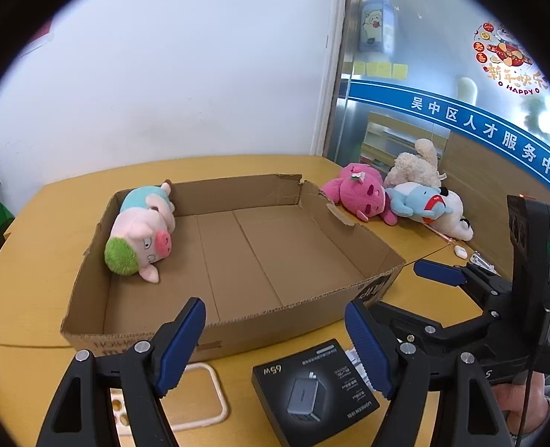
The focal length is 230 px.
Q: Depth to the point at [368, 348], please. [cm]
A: 7.3 centimeters
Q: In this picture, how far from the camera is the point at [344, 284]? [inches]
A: 14.0 inches
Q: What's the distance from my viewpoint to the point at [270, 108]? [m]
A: 0.913 meters
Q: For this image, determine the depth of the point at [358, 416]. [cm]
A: 14.4 centimeters
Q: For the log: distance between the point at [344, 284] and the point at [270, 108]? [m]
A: 0.837 meters
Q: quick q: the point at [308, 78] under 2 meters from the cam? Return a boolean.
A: true
